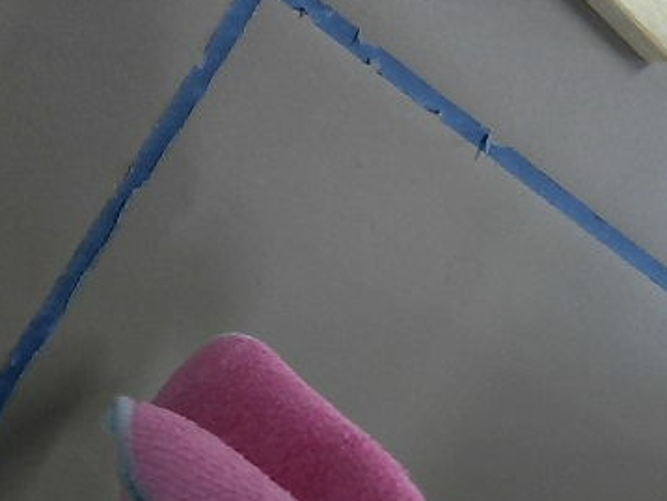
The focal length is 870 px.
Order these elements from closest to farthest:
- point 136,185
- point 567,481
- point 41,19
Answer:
point 41,19 → point 136,185 → point 567,481

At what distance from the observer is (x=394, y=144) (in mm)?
385

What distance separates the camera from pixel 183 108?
0.348 m

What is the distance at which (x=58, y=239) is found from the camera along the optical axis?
34.0cm

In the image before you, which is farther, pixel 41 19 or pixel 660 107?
pixel 660 107

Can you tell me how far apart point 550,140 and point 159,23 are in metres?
0.191

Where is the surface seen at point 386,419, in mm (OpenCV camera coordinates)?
(25, 80, 410)

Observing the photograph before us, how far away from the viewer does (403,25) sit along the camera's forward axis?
376 millimetres

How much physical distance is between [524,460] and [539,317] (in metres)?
0.076

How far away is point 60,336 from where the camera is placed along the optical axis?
1.136 feet

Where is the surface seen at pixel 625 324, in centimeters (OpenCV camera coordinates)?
(15.0, 3.9, 45.2)

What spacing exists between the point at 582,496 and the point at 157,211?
274 millimetres

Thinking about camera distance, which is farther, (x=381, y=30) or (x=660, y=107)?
(x=660, y=107)

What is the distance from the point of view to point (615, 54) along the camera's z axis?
16.46 inches

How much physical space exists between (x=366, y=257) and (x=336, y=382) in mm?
59

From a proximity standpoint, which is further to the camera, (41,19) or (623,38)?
(623,38)

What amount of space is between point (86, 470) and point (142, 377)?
0.045m

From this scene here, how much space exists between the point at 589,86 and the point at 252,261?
7.19 inches

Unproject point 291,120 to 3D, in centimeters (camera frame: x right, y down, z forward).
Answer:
(-1.8, -5.5, 36.6)

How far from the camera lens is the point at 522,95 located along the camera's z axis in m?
0.404

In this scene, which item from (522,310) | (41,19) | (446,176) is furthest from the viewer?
(522,310)

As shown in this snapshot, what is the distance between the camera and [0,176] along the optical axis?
32.8 cm

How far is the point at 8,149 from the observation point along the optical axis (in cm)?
32.7
